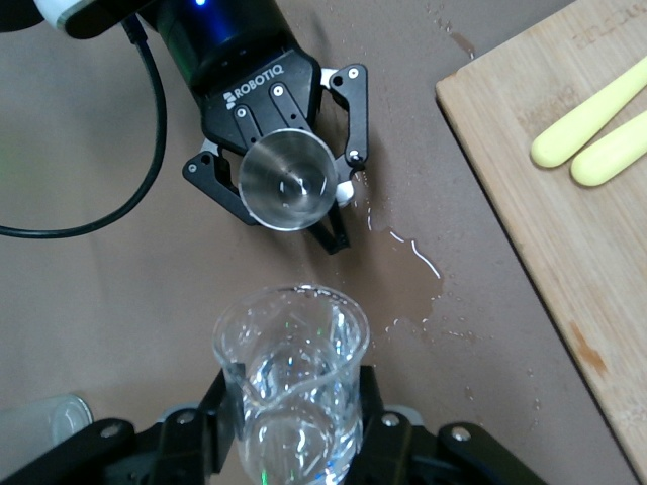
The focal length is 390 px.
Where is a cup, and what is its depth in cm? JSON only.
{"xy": [290, 344], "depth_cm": 14.8}
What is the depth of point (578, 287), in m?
0.231
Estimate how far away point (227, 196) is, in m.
0.214
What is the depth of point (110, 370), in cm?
37.5
